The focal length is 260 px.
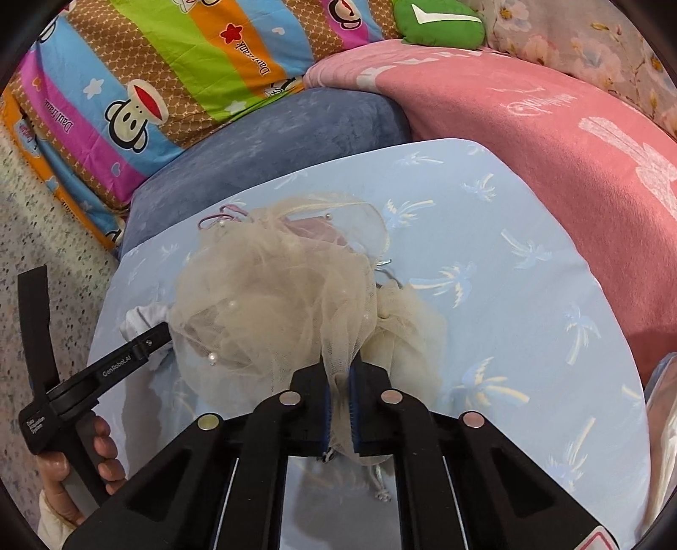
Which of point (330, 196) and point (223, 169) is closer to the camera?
point (330, 196)

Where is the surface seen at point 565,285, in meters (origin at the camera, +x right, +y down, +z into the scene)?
(0.185, 0.000, 0.157)

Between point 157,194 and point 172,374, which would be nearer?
point 172,374

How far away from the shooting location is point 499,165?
25.2 cm

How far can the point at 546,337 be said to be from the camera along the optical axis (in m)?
0.14

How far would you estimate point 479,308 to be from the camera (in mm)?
172

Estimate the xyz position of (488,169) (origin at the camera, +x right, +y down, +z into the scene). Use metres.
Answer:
(0.173, -0.135, 0.251)

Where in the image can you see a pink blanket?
[550,135]

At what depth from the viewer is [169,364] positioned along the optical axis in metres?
0.21

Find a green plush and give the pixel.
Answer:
(440, 21)

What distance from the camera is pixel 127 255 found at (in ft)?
1.29

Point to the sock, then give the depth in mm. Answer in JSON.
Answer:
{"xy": [143, 317], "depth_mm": 188}

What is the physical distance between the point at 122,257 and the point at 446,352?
601 millimetres

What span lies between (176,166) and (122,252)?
1.009 feet

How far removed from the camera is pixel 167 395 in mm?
195

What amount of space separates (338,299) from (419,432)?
0.08 m

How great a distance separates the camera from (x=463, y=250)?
20.1cm

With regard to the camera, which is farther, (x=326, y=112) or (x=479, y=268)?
(x=326, y=112)

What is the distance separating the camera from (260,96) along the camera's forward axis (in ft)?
2.15

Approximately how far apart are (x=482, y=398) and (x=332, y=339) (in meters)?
0.11
